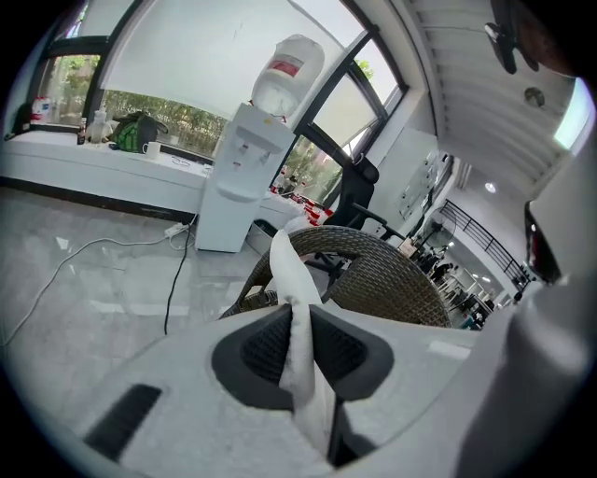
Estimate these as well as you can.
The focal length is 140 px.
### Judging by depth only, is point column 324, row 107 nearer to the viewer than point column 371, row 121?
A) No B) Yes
B

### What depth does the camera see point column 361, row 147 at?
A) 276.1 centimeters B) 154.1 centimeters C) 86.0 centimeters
B

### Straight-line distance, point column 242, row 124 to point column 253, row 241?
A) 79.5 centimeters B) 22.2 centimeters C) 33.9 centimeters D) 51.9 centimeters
A

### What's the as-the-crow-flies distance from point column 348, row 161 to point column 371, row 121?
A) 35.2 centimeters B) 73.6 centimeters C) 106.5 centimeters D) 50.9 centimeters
C

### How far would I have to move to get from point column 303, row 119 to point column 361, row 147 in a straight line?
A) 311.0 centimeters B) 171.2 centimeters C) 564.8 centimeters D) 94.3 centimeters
D

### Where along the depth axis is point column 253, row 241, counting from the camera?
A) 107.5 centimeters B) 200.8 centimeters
A

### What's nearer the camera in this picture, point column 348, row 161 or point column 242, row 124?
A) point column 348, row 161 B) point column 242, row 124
B

